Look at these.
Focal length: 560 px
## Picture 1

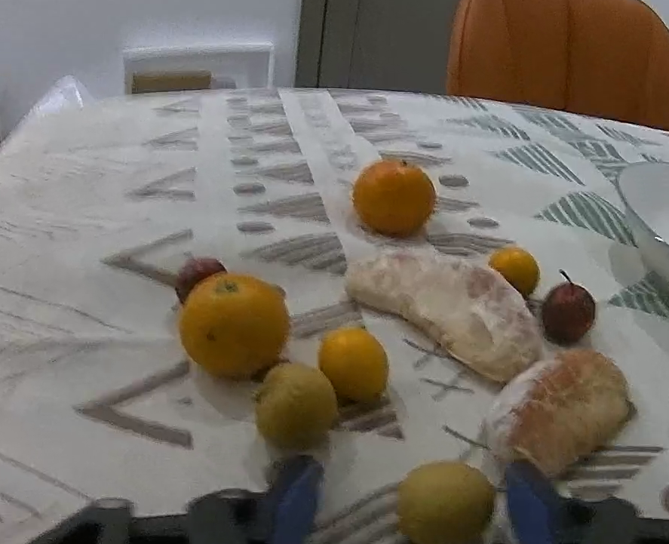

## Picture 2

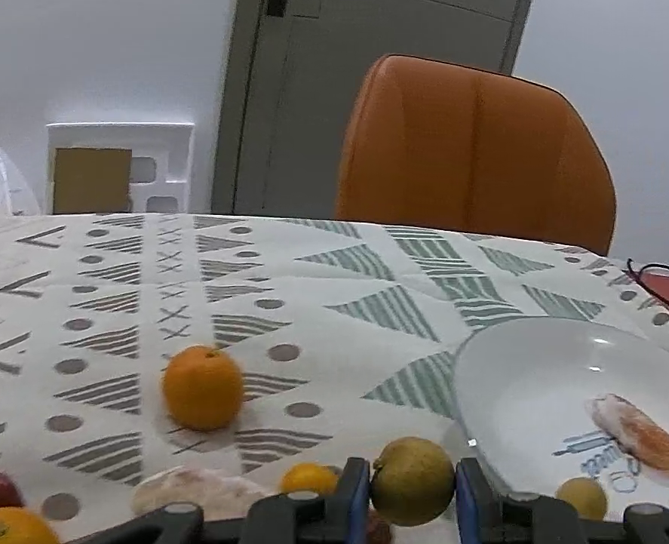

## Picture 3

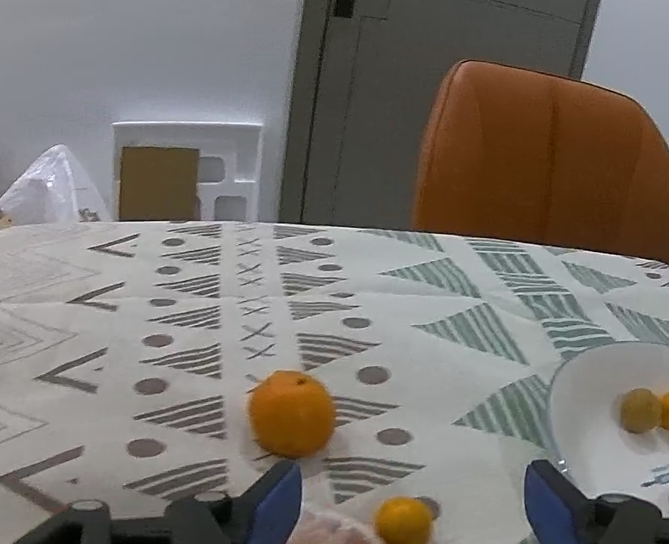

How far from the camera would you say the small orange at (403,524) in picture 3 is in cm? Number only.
21.1
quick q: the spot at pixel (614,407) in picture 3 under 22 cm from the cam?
no
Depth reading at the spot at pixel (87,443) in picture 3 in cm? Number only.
24.8
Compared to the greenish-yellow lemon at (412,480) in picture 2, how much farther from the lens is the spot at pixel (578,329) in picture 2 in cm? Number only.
21.6
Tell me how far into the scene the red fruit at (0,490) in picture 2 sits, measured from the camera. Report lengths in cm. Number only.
19.0
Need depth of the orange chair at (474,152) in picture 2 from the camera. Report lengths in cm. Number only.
83.1
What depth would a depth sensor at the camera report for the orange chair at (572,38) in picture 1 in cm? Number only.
78.0
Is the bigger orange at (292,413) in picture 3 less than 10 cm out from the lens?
no
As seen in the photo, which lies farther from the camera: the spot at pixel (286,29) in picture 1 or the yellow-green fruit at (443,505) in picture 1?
spot at pixel (286,29) in picture 1
